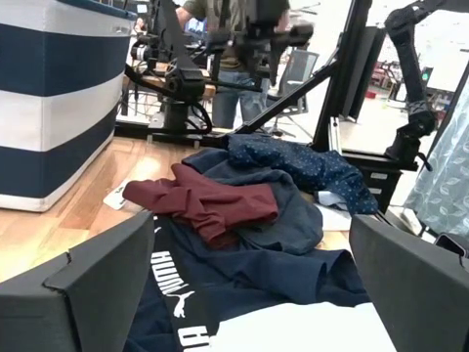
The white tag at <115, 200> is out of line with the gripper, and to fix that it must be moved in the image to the right.
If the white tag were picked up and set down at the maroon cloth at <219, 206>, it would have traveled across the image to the right.
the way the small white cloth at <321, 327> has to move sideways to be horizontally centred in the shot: left.
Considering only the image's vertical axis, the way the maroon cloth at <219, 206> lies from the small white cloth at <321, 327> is up.
